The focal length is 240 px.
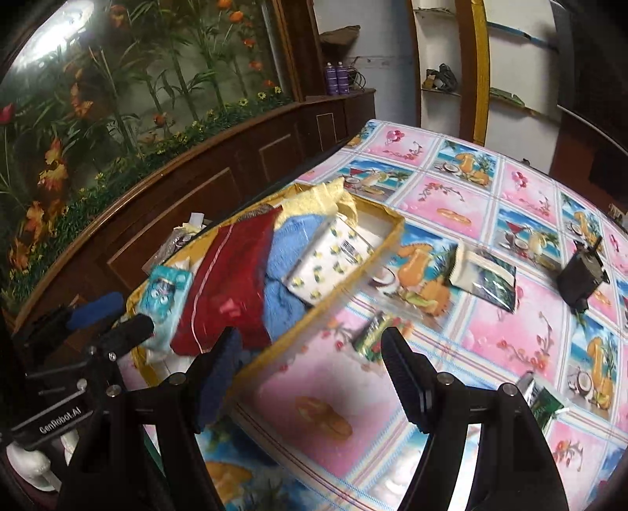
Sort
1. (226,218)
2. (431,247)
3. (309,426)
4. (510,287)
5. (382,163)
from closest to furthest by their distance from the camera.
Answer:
1. (309,426)
2. (510,287)
3. (431,247)
4. (226,218)
5. (382,163)

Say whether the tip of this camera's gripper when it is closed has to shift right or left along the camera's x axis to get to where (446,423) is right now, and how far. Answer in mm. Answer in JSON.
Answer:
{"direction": "right", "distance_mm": 38}

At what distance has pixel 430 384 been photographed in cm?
6.9

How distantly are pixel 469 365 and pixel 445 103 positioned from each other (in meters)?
1.50

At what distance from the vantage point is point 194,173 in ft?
2.85

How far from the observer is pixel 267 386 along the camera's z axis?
0.19 meters

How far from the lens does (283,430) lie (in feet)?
0.53

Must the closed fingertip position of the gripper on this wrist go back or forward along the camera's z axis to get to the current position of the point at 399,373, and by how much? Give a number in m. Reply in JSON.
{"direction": "back", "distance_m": 0.042}

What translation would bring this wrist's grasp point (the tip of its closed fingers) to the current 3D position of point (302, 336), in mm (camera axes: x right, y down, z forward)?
(-8, 18, 55)

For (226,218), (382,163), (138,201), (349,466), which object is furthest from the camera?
(138,201)

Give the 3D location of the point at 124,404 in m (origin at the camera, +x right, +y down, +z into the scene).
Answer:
(-0.065, 0.048, 0.055)

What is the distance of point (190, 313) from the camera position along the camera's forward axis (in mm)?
162

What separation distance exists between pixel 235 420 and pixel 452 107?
162.7cm

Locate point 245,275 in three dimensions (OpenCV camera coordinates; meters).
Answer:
(-0.048, 0.006, 0.174)

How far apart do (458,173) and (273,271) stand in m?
0.38

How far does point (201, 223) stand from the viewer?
2.689 feet

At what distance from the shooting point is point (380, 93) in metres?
1.30

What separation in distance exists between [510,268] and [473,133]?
1.32 metres

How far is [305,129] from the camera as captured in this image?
4.023ft

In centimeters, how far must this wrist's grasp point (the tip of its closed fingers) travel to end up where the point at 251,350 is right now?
5.9

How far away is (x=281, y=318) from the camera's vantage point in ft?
0.65

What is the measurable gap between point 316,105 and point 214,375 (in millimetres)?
1426

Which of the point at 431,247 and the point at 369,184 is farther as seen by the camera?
the point at 369,184

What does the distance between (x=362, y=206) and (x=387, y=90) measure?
1.55 m

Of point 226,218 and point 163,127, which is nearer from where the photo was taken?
point 226,218

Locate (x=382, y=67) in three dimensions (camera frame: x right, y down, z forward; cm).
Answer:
(47.3, -131.2, 114.5)

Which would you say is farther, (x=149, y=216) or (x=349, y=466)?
(x=149, y=216)
